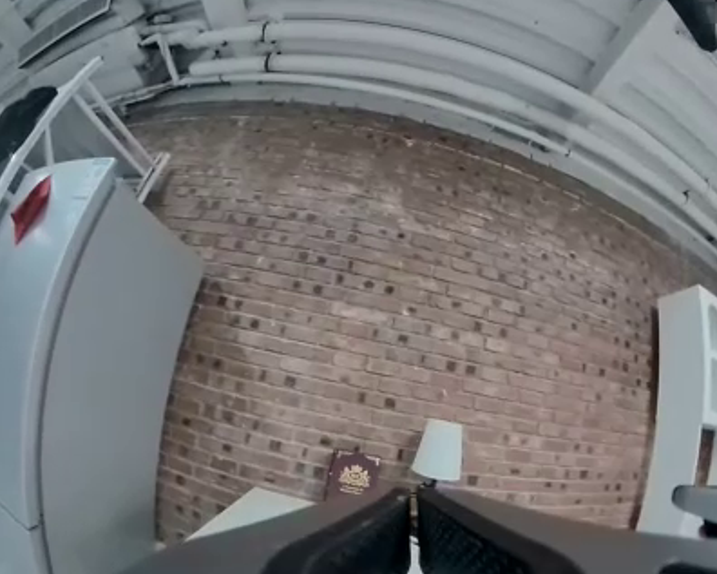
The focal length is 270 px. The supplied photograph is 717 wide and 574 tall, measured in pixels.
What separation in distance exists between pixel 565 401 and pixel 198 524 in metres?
1.556

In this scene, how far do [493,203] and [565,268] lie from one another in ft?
1.489

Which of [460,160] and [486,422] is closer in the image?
[486,422]

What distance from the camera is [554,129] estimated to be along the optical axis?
42.96 inches

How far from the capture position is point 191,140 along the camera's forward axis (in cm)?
141.6

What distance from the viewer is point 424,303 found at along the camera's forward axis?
1013 millimetres

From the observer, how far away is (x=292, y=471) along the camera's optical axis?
81.5 centimetres

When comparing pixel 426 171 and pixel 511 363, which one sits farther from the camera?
pixel 426 171

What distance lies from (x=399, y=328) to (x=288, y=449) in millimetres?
591

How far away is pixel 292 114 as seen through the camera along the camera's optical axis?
1429 millimetres

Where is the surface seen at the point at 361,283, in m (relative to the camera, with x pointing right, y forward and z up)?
(0.010, 1.053, 0.015)

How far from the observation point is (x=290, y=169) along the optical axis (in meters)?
1.276

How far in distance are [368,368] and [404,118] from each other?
129.5cm

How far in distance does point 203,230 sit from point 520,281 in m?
1.375

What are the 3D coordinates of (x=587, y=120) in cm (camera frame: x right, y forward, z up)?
(112.2, 107.5, 95.5)

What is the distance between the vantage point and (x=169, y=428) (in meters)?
0.886

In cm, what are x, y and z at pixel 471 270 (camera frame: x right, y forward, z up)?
(45.3, 105.7, 7.8)

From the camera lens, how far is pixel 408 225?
3.739 ft

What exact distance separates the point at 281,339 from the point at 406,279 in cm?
51.8

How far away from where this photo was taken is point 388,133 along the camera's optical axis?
4.429ft

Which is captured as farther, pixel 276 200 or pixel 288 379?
pixel 276 200
